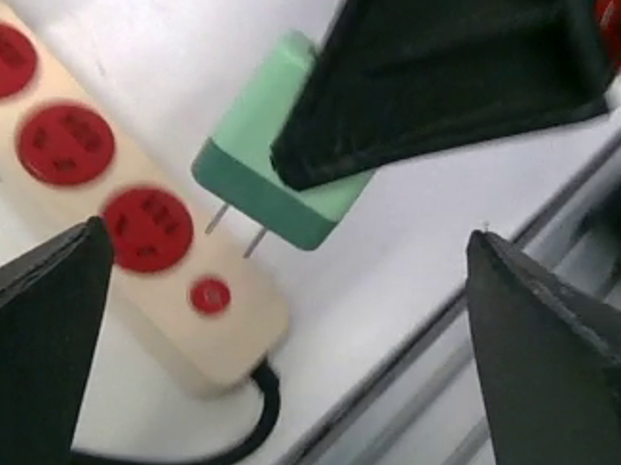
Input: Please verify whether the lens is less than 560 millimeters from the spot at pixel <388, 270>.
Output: yes
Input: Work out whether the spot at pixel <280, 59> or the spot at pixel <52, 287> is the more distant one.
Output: the spot at pixel <280, 59>
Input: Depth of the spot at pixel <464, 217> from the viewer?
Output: 375 millimeters
